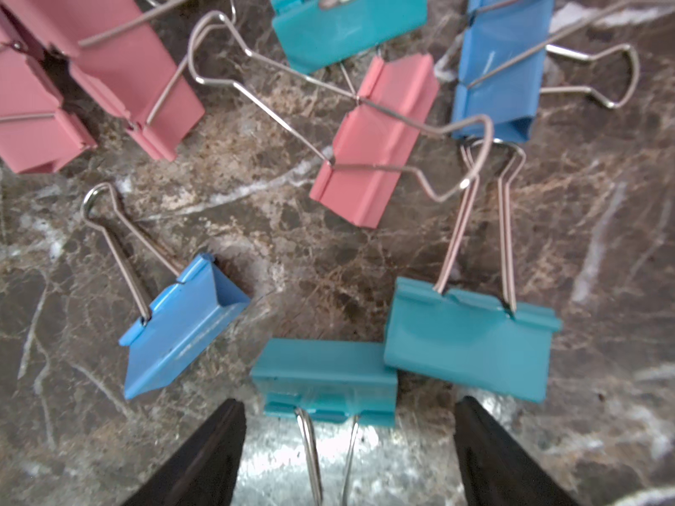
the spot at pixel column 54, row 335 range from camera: 13.3cm
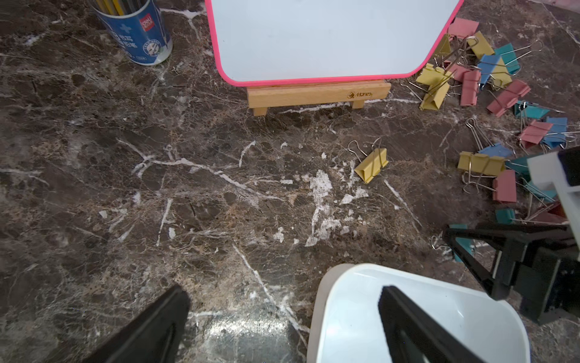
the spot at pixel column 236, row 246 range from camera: 26.1cm
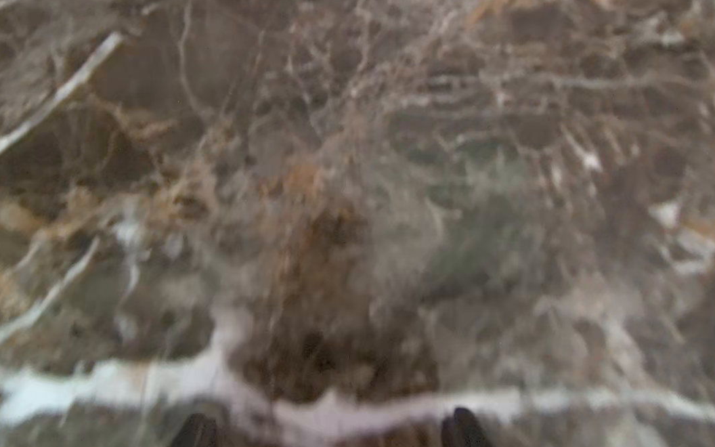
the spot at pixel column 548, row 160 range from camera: 11.5cm
